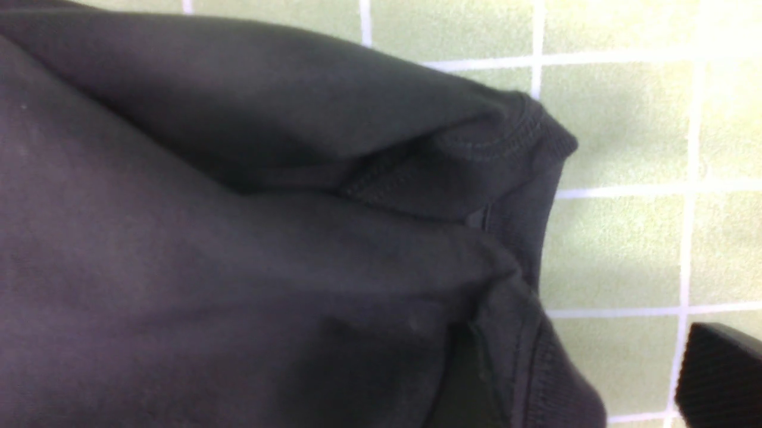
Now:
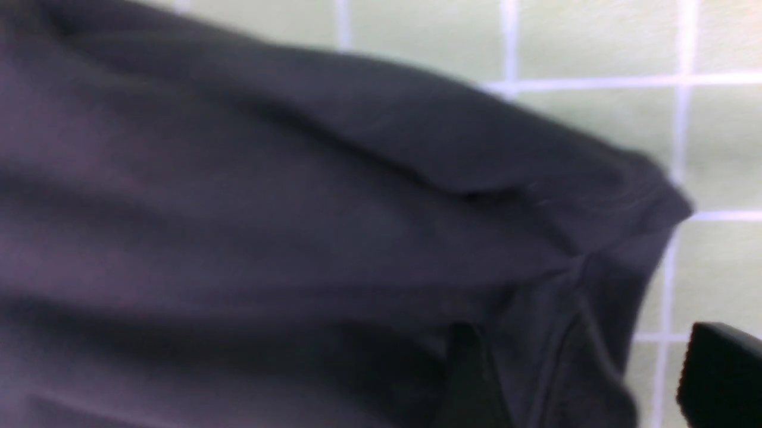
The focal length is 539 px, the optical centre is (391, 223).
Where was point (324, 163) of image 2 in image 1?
[156, 150]
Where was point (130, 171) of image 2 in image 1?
out of view
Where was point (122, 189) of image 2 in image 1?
out of view
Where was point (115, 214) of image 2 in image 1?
out of view
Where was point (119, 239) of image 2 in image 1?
out of view
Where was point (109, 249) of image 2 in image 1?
out of view
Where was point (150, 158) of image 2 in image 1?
out of view
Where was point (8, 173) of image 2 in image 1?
out of view
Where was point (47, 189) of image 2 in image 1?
out of view
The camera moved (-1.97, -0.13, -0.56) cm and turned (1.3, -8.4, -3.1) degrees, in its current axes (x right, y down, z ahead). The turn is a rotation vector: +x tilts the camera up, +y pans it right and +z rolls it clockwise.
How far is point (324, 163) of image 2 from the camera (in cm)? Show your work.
Same point in image 1: (156, 150)
Lens distortion: small
Without the rotation = (156, 150) rotated by (-1.3, 8.4, 3.1) degrees = (249, 156)
Parallax in x = 249 - 324 = -75 px
Pixels from centre = 249 - 391 = -142 px
Depth = (focal length · move right - pixels from centre · move ahead) / parallax = (539 · (-1.97) - (-142) · (-0.56)) / (-75) = (-1061.83 - 79.52) / (-75) = -1141.35 / (-75) = 15.2 cm
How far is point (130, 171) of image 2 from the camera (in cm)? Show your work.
Same point in image 1: out of view, so can't triangulate
Estimated depth ≈ 15.7 cm
